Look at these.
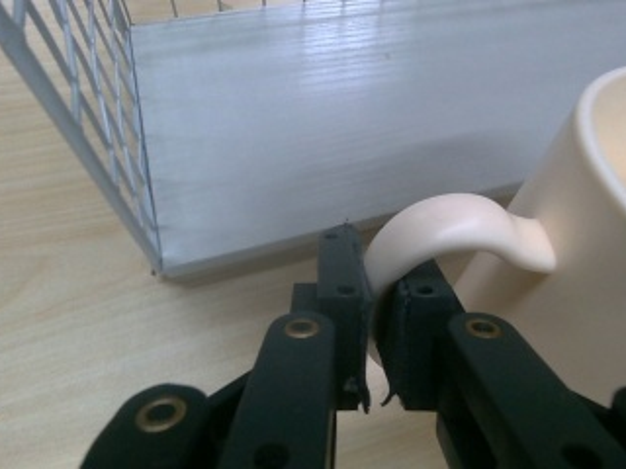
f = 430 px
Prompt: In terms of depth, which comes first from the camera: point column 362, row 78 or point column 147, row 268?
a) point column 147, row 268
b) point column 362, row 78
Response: a

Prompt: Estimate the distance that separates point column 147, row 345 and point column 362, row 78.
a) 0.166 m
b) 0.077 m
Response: a

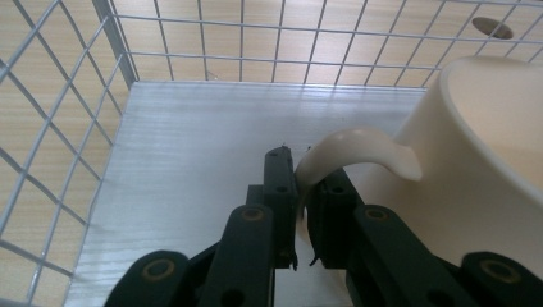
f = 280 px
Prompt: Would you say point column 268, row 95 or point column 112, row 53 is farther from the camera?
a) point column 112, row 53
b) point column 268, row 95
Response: a

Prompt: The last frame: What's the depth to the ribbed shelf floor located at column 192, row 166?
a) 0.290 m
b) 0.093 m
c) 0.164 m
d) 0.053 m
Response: c

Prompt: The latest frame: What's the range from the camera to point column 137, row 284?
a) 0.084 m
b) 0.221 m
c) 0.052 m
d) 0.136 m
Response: c

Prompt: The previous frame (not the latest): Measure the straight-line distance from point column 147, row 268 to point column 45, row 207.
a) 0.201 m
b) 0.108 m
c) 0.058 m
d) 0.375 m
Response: c

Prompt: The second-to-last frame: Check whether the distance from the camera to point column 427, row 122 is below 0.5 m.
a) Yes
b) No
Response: a

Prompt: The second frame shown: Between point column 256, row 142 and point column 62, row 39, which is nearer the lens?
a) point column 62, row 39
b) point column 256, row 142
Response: b

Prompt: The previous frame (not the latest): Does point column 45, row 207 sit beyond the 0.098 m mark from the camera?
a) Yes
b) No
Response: a

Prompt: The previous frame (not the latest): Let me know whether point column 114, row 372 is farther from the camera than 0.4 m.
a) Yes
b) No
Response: b

